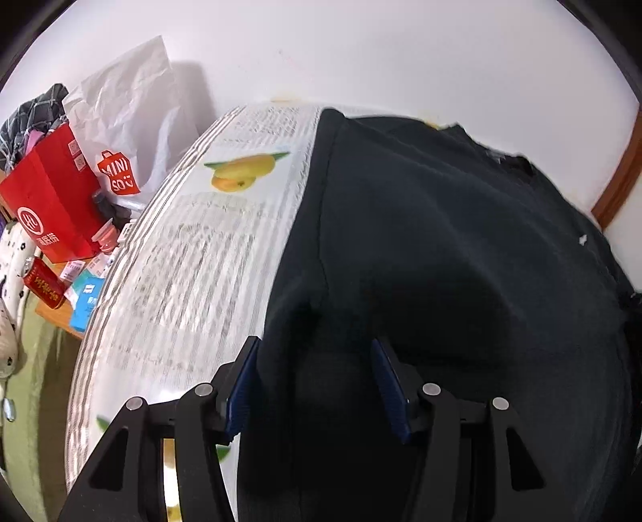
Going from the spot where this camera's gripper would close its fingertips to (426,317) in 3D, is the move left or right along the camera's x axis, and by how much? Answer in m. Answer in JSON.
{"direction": "right", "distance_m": 0.060}

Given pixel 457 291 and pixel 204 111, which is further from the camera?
pixel 204 111

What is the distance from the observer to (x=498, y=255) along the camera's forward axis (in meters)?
0.158

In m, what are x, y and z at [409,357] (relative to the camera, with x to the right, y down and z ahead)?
(0.049, 0.042, 0.120)

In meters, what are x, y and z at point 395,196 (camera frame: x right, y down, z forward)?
(0.056, -0.057, 0.163)

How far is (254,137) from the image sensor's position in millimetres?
245

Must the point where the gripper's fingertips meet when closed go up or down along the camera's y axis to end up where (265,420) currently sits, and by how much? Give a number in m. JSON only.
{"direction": "down", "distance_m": 0.027}

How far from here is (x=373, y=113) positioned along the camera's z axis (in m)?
0.316

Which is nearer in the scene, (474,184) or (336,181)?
(336,181)

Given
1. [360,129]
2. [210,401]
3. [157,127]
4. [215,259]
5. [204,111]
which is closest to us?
[210,401]

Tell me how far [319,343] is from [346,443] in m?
0.052

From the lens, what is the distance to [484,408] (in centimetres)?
6.2

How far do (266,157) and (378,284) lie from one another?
0.174 m

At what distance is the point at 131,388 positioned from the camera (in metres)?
0.103

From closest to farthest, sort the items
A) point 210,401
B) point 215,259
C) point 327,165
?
point 210,401, point 215,259, point 327,165

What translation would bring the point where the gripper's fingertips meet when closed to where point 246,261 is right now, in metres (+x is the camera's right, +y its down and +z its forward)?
(-0.046, -0.045, 0.024)

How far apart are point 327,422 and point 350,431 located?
0.012 meters

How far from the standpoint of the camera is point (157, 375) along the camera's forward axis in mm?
110

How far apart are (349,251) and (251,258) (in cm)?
6.4

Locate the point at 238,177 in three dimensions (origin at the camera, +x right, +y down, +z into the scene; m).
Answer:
(-0.071, -0.090, 0.201)

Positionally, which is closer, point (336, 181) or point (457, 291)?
point (457, 291)

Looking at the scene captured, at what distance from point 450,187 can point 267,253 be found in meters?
0.166

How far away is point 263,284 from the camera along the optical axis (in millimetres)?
146

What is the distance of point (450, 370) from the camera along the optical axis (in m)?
0.118

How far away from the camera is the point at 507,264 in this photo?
0.507ft

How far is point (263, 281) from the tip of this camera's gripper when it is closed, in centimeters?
4.9

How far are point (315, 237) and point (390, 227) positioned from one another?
4.7 centimetres
